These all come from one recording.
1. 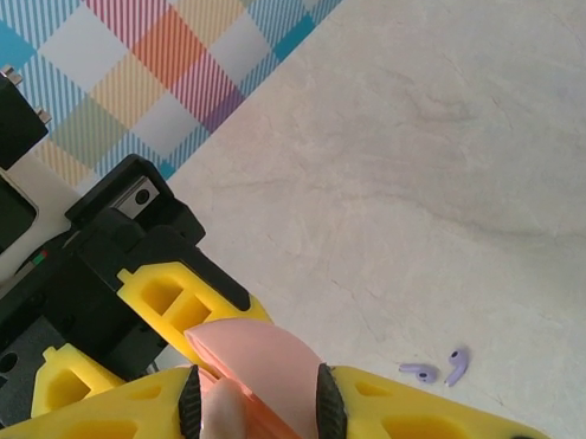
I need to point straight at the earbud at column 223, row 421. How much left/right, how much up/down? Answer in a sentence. The in-plane displacement between the gripper axis and the earbud at column 223, row 421 amounts to 0.007 m left and 0.012 m down.
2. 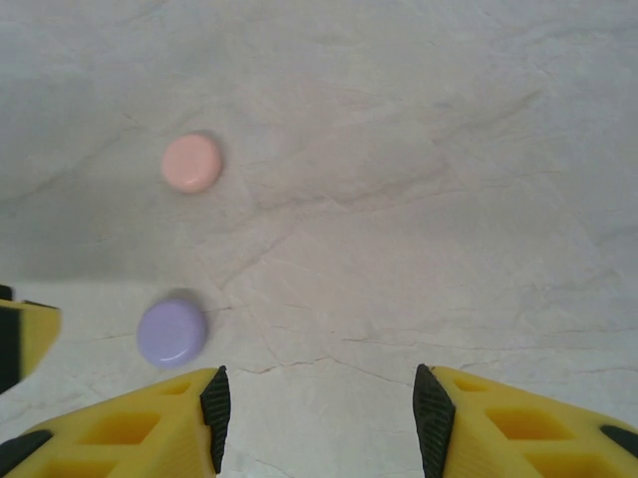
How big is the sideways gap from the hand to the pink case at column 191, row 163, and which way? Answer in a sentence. Taken left-right from the claw, the pink case at column 191, row 163 is located 0.100 m left.
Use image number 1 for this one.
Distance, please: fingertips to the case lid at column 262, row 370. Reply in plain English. Straight-line range from the fingertips to the case lid at column 262, row 370: 0.007 m.
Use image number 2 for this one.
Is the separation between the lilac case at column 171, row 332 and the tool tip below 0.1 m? no
